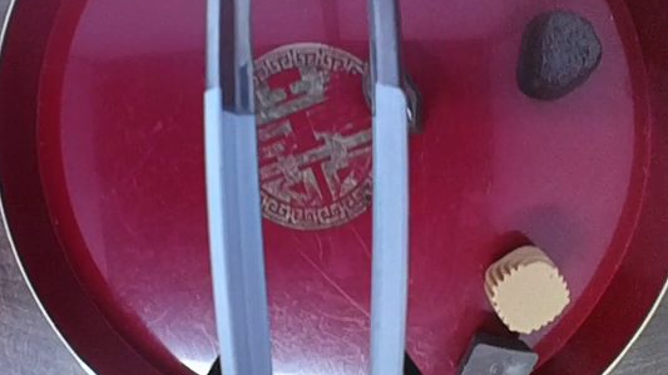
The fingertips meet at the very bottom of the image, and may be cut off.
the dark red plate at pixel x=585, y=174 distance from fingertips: 4.8 in.
